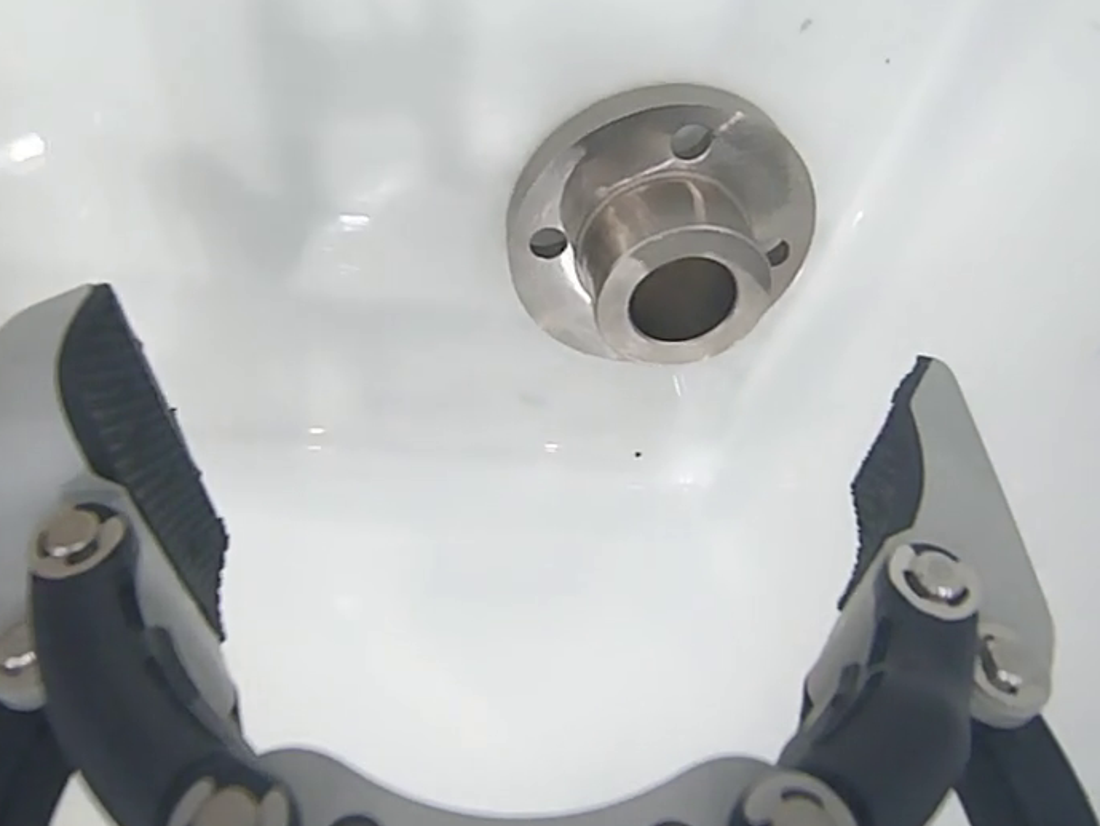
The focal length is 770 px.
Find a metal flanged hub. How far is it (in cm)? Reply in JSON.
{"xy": [656, 234], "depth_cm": 12.3}
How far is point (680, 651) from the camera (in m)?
0.26
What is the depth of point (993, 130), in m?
0.14
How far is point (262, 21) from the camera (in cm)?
11.6
